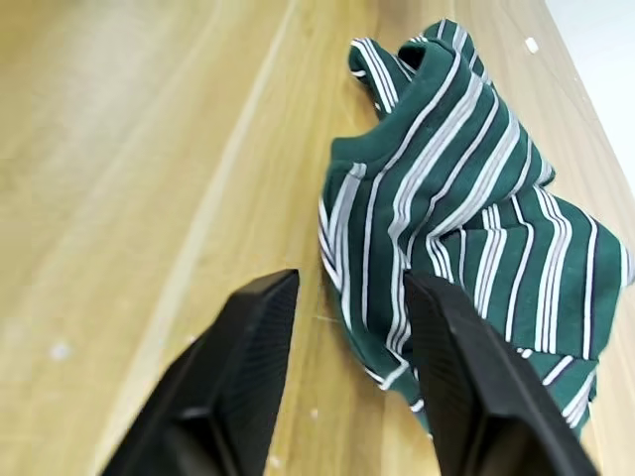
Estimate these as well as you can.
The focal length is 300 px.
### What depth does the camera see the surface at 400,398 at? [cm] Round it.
15 centimeters

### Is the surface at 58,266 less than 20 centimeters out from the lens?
Yes

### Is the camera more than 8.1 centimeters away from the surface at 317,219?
Yes

